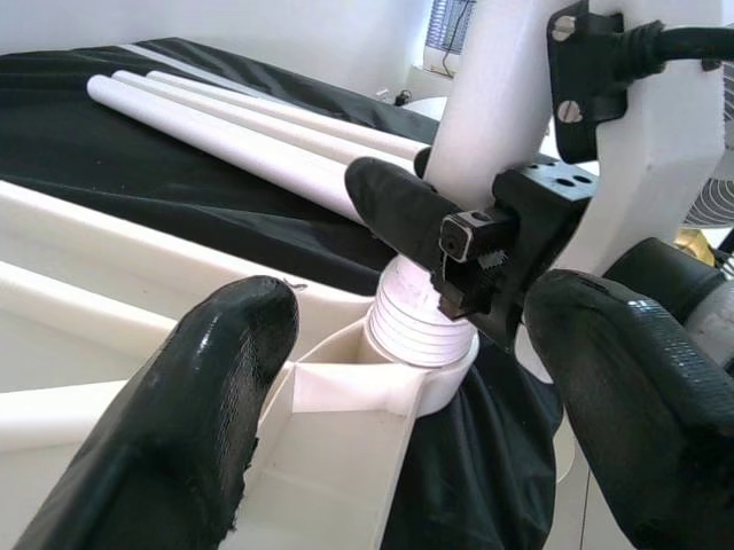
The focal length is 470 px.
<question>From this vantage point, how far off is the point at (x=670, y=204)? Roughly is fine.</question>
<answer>13 cm.</answer>
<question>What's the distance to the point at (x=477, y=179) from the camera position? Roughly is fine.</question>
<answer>16 cm.</answer>
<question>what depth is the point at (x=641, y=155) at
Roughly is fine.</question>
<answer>11 cm.</answer>
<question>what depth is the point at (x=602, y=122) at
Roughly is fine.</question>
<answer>11 cm.</answer>
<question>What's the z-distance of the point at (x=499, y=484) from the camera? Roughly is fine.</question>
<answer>21 cm.</answer>
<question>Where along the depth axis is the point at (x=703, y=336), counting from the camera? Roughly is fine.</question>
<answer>12 cm.</answer>
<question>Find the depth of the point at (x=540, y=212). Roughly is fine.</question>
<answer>13 cm.</answer>
